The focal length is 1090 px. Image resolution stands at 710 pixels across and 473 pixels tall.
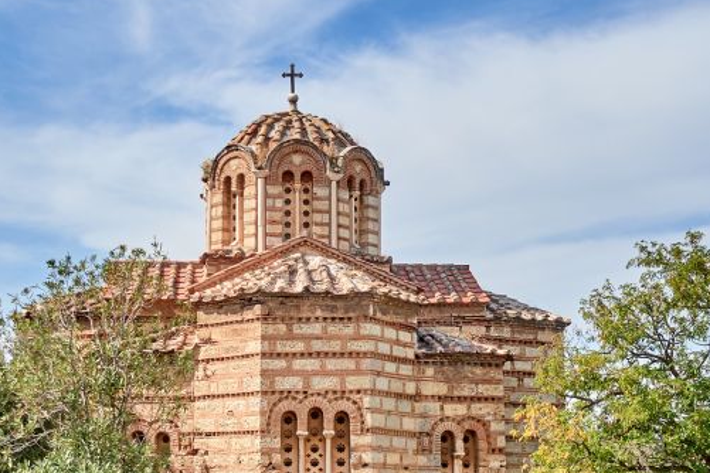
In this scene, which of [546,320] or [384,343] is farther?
[546,320]

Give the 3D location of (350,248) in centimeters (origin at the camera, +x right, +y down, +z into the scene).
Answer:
(-9, 23, 2038)

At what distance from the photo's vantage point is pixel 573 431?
1392 cm

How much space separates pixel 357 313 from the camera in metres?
15.6

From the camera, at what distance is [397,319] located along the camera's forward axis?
16297 millimetres

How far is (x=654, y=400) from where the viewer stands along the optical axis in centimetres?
1353

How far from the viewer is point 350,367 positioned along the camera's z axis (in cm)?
1551

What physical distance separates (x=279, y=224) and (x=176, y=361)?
5.10m

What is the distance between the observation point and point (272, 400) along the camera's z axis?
15289 millimetres

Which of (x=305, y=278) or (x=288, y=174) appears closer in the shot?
(x=305, y=278)

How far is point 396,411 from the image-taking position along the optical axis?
1586 cm

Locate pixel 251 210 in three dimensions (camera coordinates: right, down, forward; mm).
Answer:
(-1918, -480, 20165)

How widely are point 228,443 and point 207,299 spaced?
6.89 ft

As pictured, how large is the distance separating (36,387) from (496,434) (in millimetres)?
6929

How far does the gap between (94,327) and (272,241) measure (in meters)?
5.48

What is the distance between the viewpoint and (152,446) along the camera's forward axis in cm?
1494

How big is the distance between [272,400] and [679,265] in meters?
5.78

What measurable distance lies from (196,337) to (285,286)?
163cm

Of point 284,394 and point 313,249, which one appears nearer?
point 284,394

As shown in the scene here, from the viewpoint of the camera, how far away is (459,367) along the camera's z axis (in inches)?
663

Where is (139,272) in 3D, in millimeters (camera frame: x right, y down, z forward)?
(-3071, 516, 15437)
